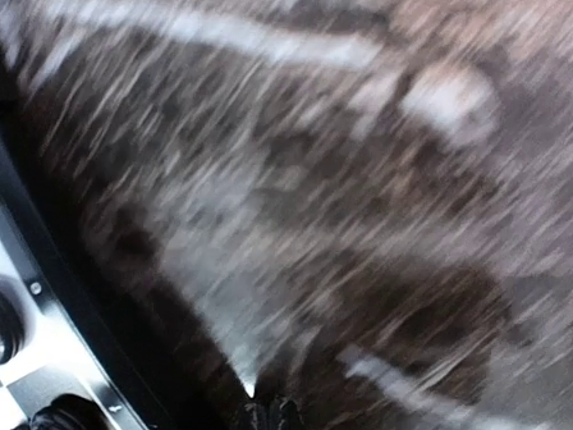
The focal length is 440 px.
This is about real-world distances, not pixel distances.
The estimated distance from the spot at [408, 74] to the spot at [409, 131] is 1 cm.
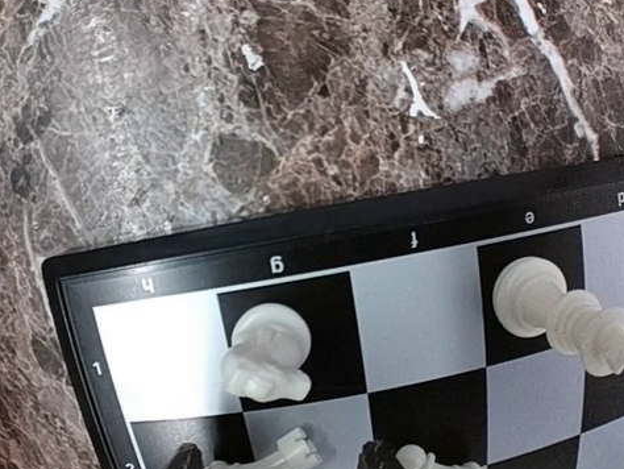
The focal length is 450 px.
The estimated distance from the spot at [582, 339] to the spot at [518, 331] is 3 cm.
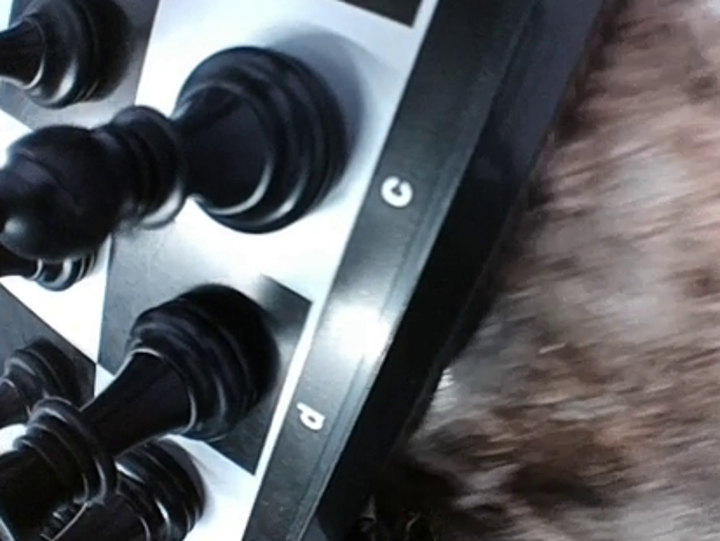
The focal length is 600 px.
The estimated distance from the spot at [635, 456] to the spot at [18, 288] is 11 cm.
